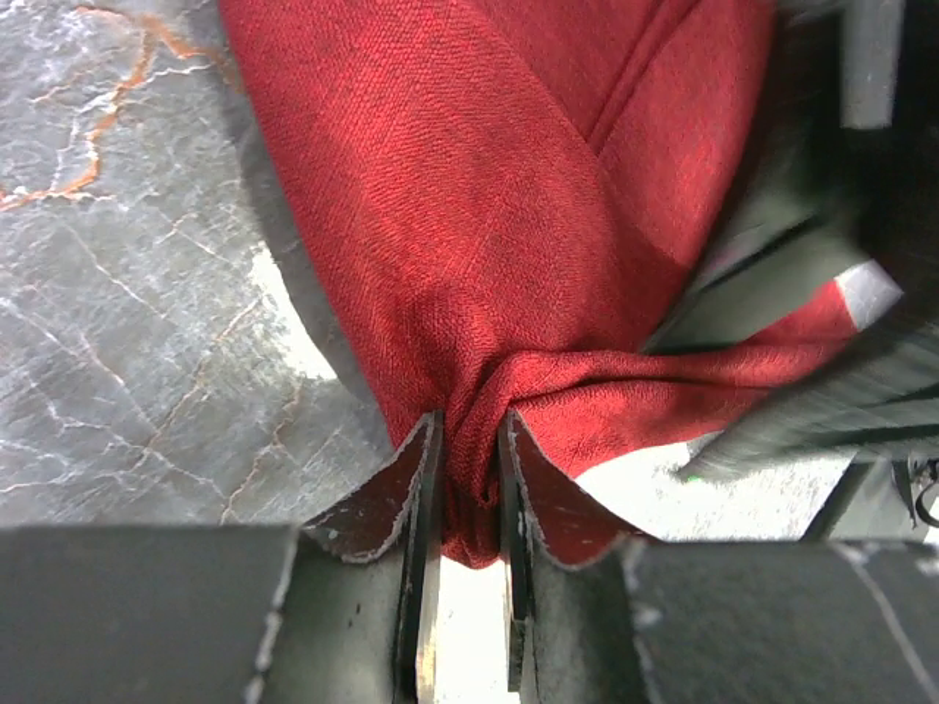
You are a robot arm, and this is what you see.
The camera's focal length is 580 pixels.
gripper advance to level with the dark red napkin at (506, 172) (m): 0.062
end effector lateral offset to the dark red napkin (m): right by 0.010
